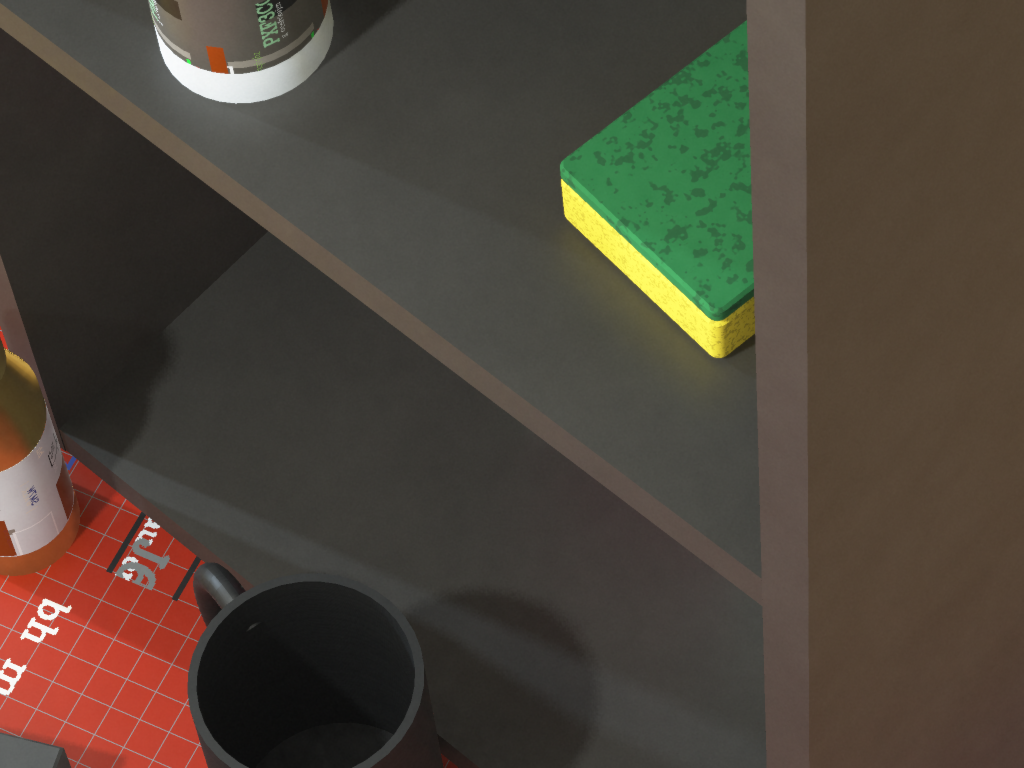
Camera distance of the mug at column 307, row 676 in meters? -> 1.40
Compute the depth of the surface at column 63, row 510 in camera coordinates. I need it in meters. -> 1.46
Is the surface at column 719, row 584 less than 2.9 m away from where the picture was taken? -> yes
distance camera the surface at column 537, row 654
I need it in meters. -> 1.43
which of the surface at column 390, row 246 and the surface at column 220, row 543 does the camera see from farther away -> surface at column 220, row 543
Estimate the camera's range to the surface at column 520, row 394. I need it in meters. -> 1.12
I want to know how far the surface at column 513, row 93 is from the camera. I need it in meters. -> 1.17
